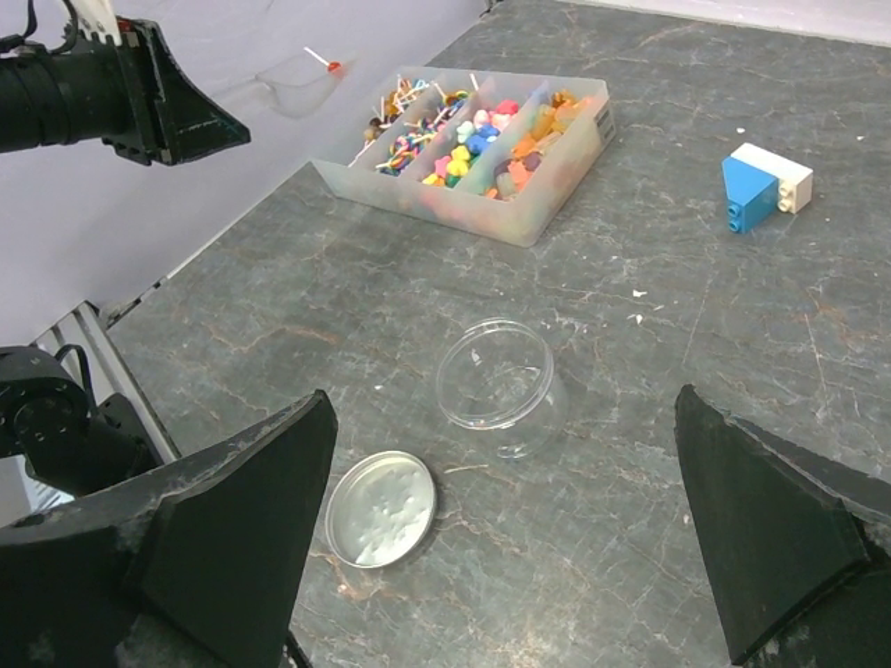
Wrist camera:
### Can the hand, opened 2 centimetres, get around the blue-and-white block at pixel column 752, row 187? Write 1 for yes and 0 for no.
0

### distance from camera to the blue-and-white block at pixel column 752, row 187, in cm? Reply in plain English.
Estimated at 46.2 centimetres.

